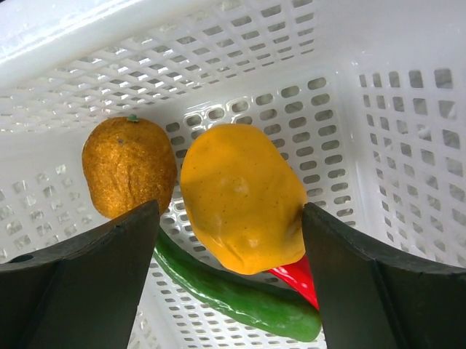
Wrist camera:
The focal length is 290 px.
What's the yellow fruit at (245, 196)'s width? 2.3 inches.
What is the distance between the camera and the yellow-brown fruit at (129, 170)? 6.3 inches.
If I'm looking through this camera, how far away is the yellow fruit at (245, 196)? 5.1 inches.
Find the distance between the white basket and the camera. 6.1 inches.
